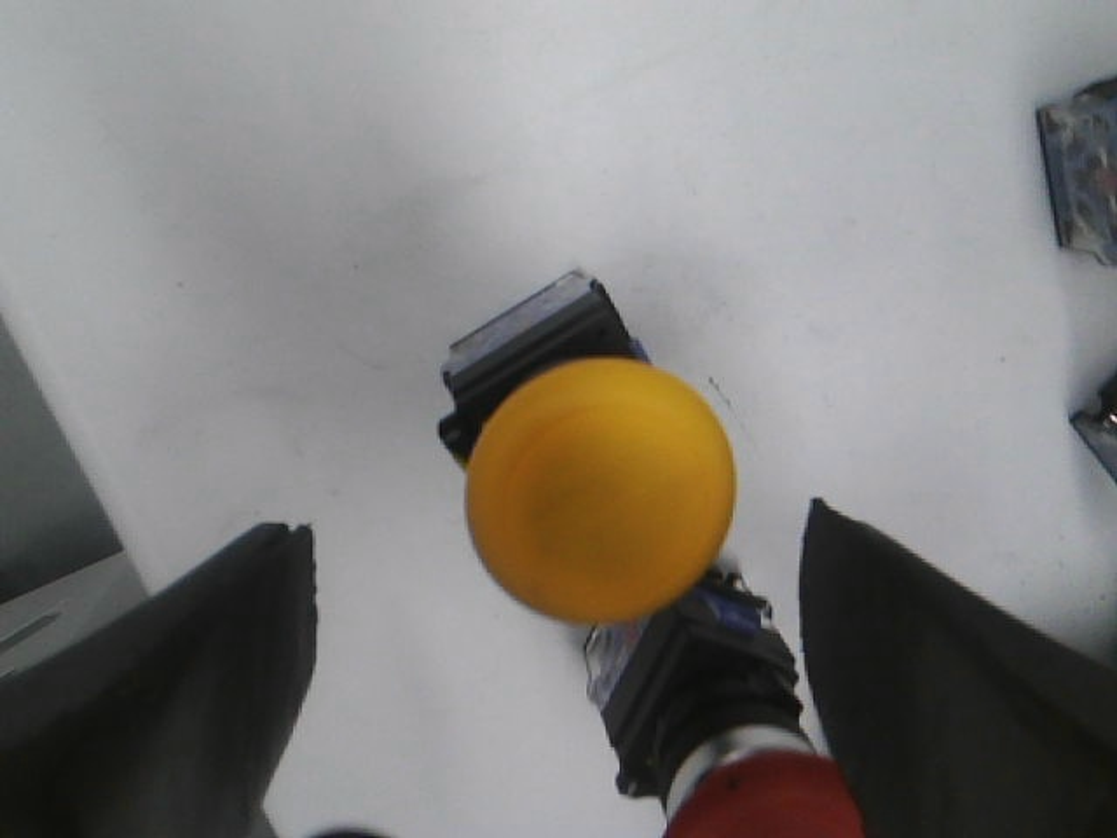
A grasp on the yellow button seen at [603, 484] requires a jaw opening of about 4 centimetres.
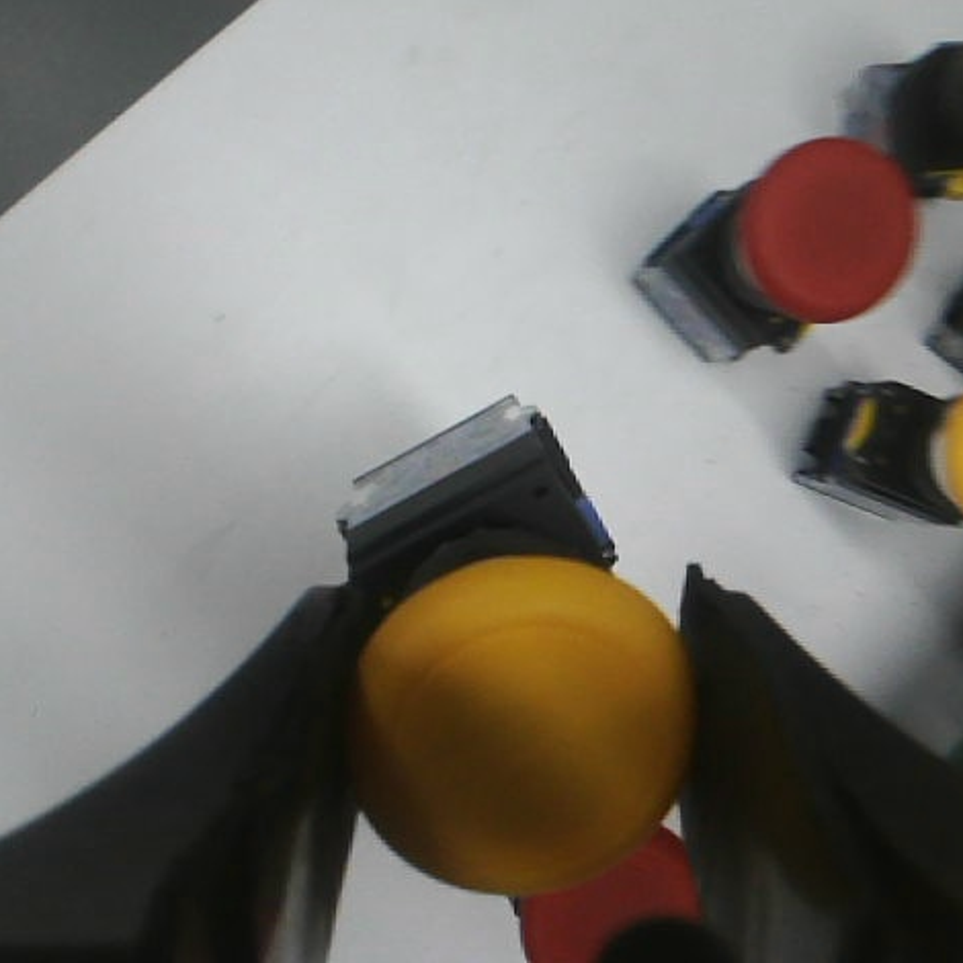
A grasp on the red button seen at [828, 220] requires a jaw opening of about 4 centimetres.
